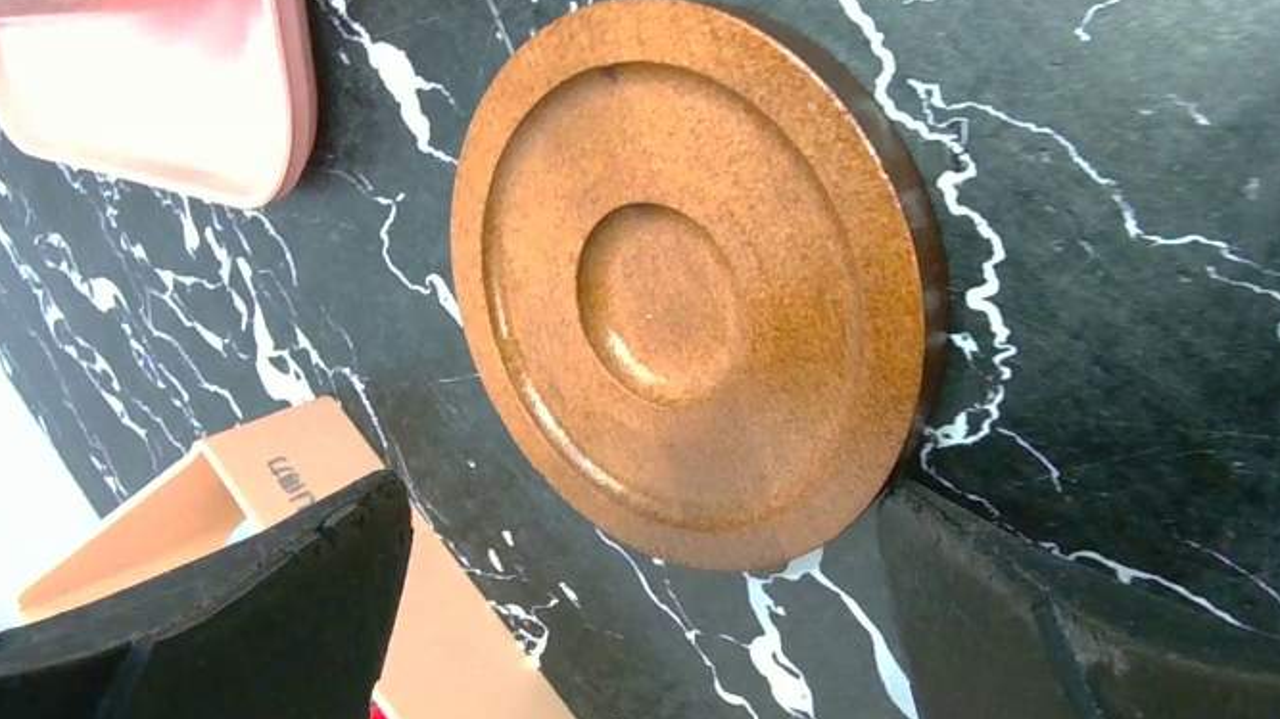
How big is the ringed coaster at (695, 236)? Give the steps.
Physical size ≈ 10.5 cm
Edges: (698, 4), (698, 564)
Apparent size = 564 - 4 = 560 px
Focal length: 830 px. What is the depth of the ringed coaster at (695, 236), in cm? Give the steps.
Depth = focal length × physical size / apparent size = 830 × 10.5 / 560 = 15.6 cm
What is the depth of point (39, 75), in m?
0.312
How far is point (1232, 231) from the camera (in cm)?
10.7
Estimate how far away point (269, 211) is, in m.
0.250
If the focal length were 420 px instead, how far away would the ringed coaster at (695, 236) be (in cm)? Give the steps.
Depth = focal length × physical size / apparent size = 420 × 10.5 / 560 = 7.9 cm
